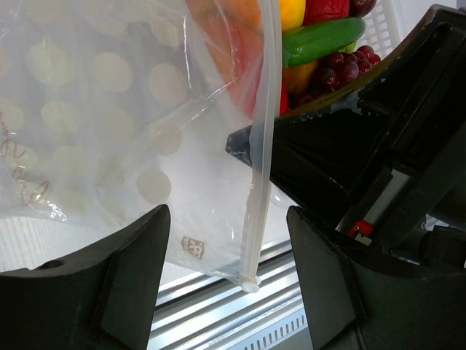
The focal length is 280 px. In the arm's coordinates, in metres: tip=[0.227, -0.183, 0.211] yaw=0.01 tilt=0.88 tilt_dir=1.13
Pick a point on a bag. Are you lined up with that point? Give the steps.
Bag: at (125, 94)
Spot straight below the gripper: (150, 178)
Error right in the image ≈ -0.024 m
Error up in the image ≈ 0.091 m
Image right, in the arm's axes = (cos(yaw), sin(yaw)) = (cos(0.01), sin(0.01)) = (1.000, 0.010)
Image up, in the arm's axes = (-sin(yaw), cos(yaw)) = (-0.010, 1.000)
Move = error right × image right + error up × image up = -0.024 × (1.000, 0.010) + 0.091 × (-0.010, 1.000) = (-0.025, 0.091) m
Target = tip + move = (0.227, -0.183) + (-0.025, 0.091) = (0.202, -0.092) m
Distance to move = √((-0.025)² + 0.091²) = 0.094 m
Lined up (within 0.02 m)? 0.094 ≥ 0.02, so no
